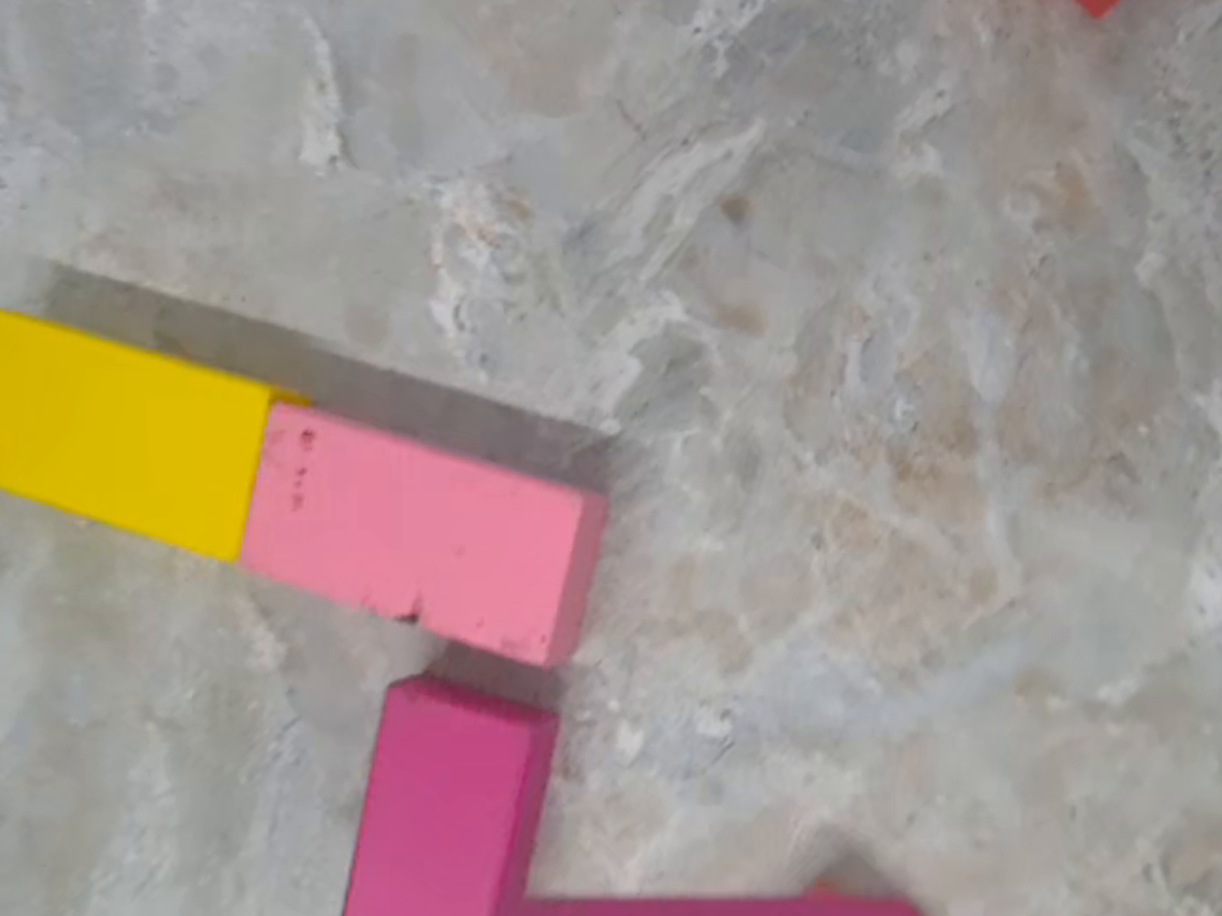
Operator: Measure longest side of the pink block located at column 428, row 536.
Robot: around 63 millimeters
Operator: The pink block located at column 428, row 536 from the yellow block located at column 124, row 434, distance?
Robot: around 62 millimeters
